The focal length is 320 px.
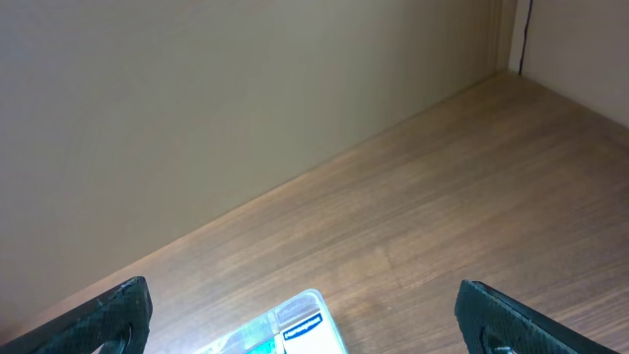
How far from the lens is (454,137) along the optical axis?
0.711m

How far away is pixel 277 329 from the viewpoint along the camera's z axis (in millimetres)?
529

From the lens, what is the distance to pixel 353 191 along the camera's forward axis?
0.719 meters

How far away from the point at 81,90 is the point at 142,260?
48.6 centimetres

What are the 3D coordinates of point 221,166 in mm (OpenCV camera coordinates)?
(-213, -25, 729)

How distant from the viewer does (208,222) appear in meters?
0.836

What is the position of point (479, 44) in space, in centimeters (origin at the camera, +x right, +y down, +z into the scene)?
(37.5, -30.0, 72.3)

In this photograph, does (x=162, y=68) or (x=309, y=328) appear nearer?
(x=309, y=328)

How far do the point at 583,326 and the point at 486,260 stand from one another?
0.448 feet

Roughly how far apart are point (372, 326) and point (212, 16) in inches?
22.47

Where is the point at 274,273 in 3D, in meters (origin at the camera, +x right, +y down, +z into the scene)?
(-0.082, 0.198, 0.657)

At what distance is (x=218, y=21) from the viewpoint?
1.734 ft

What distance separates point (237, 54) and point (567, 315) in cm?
64.8

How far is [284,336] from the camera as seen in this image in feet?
1.698

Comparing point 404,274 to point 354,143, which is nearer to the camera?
point 404,274

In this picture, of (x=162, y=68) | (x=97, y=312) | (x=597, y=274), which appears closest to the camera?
(x=97, y=312)

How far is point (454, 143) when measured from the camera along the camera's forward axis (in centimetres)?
69.9

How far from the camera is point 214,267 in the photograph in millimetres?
730

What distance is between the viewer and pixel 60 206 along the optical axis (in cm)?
66.9

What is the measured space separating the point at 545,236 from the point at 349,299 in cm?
33.4

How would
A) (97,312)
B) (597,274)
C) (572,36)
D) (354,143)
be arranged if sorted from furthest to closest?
(354,143) > (572,36) > (597,274) > (97,312)

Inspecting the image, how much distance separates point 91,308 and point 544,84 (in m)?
0.875

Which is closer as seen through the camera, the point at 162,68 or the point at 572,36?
the point at 162,68
